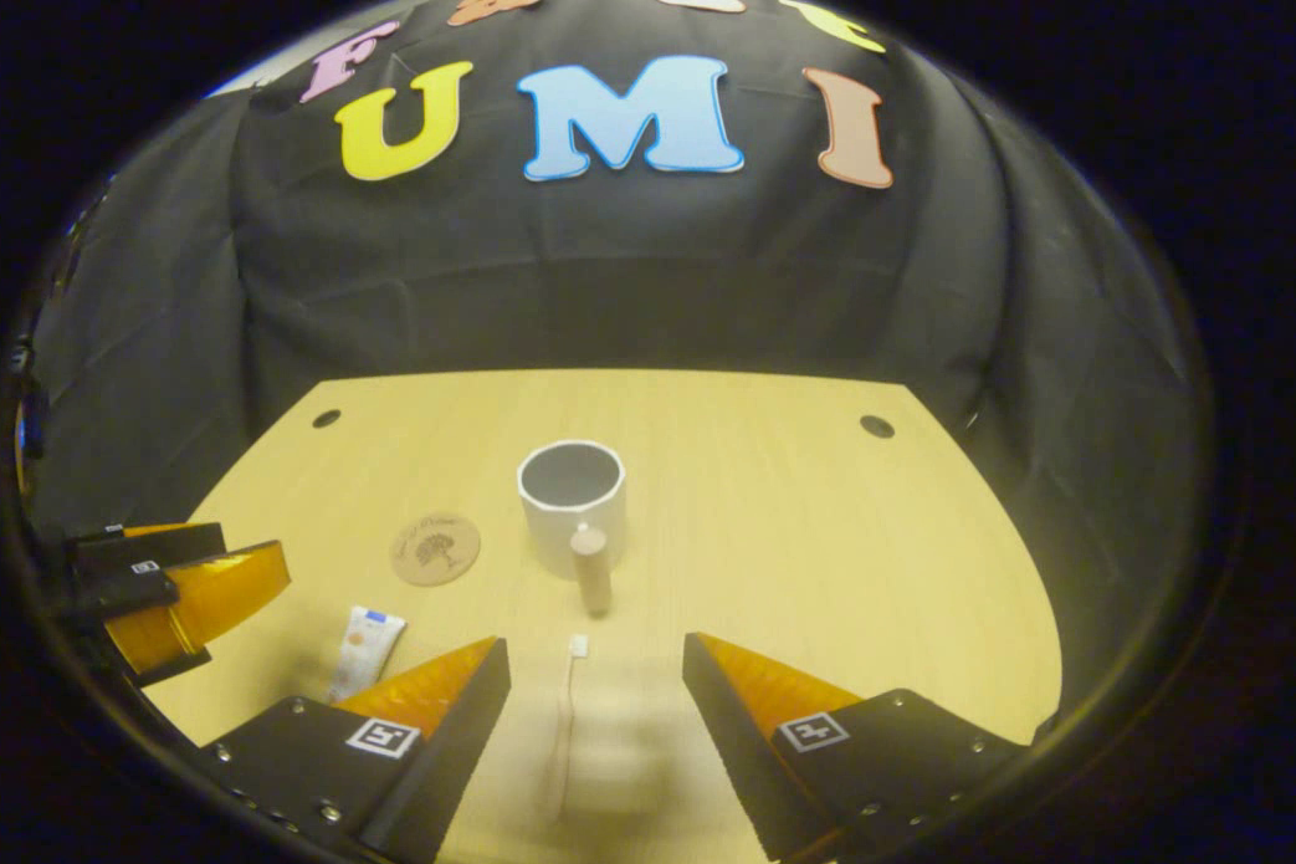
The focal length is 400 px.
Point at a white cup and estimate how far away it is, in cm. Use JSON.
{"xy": [573, 470], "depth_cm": 33.4}
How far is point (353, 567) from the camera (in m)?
0.326
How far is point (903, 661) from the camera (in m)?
0.217
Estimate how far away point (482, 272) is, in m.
0.613
